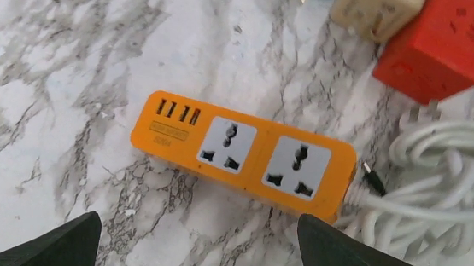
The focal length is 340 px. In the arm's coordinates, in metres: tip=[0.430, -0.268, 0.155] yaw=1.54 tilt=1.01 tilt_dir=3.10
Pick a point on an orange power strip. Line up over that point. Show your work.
Orange power strip: at (245, 153)
Spot straight below the gripper: (203, 224)
Error right in the image ≈ 0.029 m
Error up in the image ≈ 0.046 m
Image right, in the arm's axes = (cos(yaw), sin(yaw)) = (cos(1.54), sin(1.54)) = (0.031, 1.000)
Image up, in the arm's axes = (-sin(yaw), cos(yaw)) = (-1.000, 0.031)
Move = error right × image right + error up × image up = 0.029 × (0.031, 1.000) + 0.046 × (-1.000, 0.031) = (-0.045, 0.030) m
New position = tip + move = (0.430, -0.268) + (-0.045, 0.030) = (0.385, -0.238) m
Length of the move = √((-0.045)² + 0.030²) = 0.054 m
Lined up before the move (within 0.02 m)? 0.054 ≥ 0.02, so no
